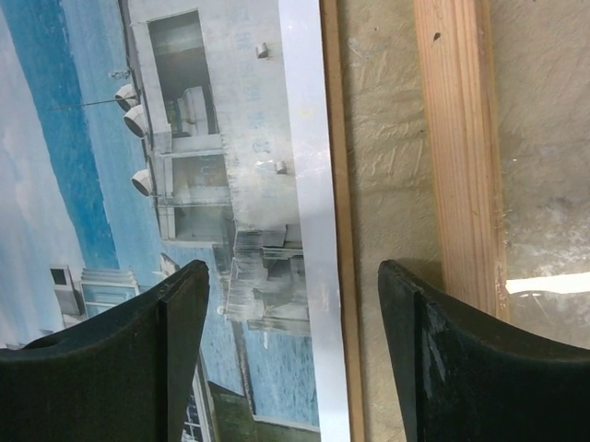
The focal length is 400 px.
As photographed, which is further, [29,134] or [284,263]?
[29,134]

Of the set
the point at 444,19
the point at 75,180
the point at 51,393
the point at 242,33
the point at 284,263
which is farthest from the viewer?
the point at 75,180

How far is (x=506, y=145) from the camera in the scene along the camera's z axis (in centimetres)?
12.8

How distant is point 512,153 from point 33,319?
253mm

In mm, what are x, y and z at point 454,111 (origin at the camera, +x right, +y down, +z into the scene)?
(48, -33, 120)

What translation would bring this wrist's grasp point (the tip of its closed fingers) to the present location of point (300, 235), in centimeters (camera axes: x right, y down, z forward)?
(0.3, -1.2, 1.1)

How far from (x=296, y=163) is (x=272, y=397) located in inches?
4.34

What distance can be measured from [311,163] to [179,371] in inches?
3.31

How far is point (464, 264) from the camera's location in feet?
0.424

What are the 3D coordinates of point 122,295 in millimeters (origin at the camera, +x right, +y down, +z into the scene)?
(-86, 37, 198)

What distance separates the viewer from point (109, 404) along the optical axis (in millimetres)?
70

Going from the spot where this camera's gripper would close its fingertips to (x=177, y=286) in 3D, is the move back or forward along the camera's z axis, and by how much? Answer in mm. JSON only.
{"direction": "back", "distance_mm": 37}

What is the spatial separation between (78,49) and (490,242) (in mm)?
177

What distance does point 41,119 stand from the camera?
7.27 inches

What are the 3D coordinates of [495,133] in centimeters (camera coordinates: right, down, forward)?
(6.2, -2.7, 12.3)

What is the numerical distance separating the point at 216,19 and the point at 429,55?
7.7 centimetres

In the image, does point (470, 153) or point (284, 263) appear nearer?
point (470, 153)

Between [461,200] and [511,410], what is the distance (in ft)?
0.255

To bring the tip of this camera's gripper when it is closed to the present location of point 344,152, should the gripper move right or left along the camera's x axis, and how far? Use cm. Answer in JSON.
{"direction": "right", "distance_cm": 1.8}

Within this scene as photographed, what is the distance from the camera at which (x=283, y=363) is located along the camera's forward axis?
0.586 feet

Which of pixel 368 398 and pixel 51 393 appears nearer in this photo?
pixel 51 393

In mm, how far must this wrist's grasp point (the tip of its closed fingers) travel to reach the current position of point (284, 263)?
16

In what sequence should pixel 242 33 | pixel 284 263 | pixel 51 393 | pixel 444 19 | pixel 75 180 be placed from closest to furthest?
pixel 51 393 < pixel 444 19 < pixel 242 33 < pixel 284 263 < pixel 75 180

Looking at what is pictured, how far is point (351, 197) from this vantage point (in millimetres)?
149

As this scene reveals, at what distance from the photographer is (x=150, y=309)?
9.5 cm

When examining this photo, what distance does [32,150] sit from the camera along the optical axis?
19.2cm

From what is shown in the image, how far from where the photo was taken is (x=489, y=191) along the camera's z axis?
121 mm
